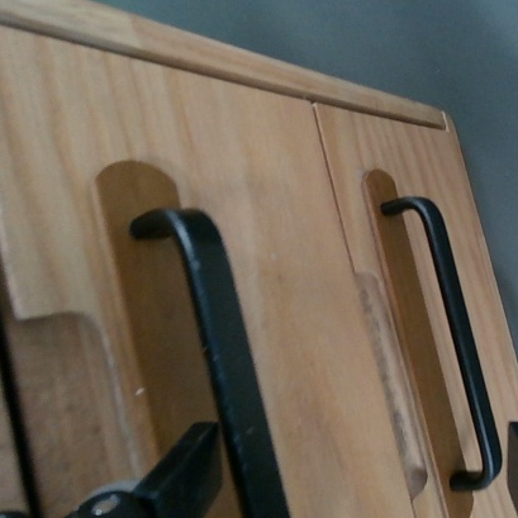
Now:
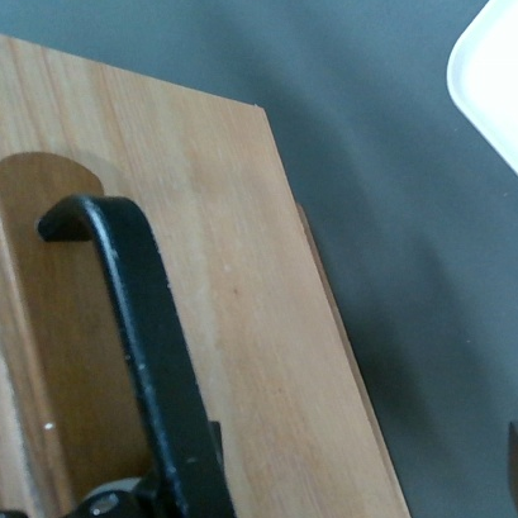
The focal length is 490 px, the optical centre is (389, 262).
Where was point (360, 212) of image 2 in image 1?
out of view
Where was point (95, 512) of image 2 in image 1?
on the gripper
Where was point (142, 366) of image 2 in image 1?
on the gripper
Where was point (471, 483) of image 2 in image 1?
out of view
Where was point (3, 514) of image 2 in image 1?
on the gripper
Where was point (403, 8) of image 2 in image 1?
out of view
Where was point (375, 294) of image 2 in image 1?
out of view
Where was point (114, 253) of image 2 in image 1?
moved
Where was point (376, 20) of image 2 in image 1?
out of view
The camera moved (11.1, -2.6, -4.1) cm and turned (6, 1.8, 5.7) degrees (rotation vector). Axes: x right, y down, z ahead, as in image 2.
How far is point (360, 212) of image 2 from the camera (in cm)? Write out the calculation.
In image 1: out of view, so can't triangulate
Depth by eye ≈ 40.8 cm
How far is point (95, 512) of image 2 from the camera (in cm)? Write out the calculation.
In image 1: it moves with the camera, so can't triangulate
Depth by eye ≈ 9.5 cm
